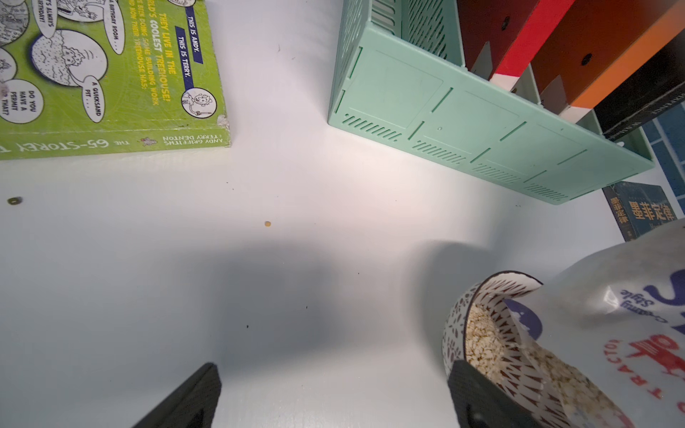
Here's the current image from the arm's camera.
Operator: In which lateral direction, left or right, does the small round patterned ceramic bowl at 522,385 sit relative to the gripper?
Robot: Right
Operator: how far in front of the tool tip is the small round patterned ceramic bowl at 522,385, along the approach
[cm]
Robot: 5.0 cm
